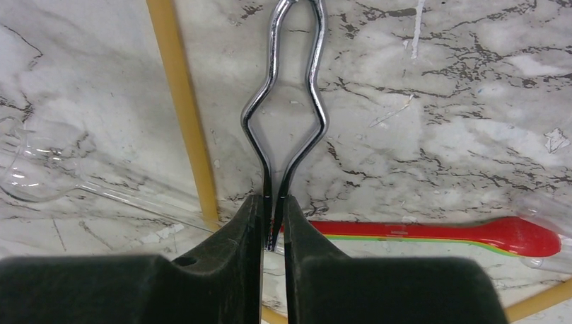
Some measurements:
**Distance, the spot at (564, 267) to the spot at (494, 249) in inches?**
2.3 inches

**In three-dimensional space, how far apart are the spot at (426, 310) and the spot at (52, 29) in inches?**
5.6 inches

**Please compute the straight-line distance between the spot at (416, 204) and the spot at (37, 262). (in inches)**
5.7 inches

**is the spot at (416, 204) behind the spot at (426, 310) depth-wise**
yes

